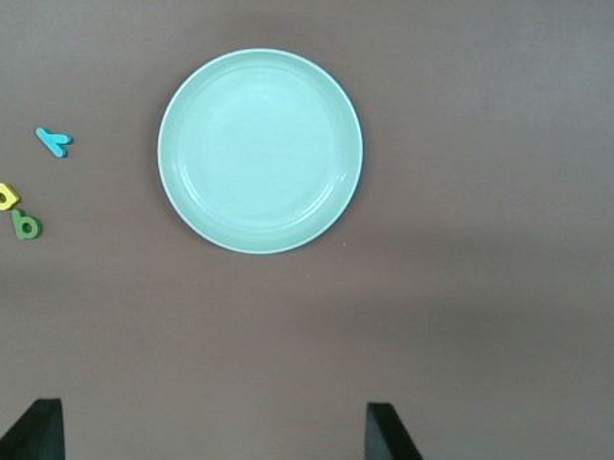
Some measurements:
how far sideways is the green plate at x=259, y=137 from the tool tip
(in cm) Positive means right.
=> +2.1
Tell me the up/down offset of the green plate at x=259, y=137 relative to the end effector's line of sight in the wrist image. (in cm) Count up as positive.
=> +10.7
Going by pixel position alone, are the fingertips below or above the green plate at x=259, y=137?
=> below
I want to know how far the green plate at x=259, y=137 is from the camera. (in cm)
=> 51.4
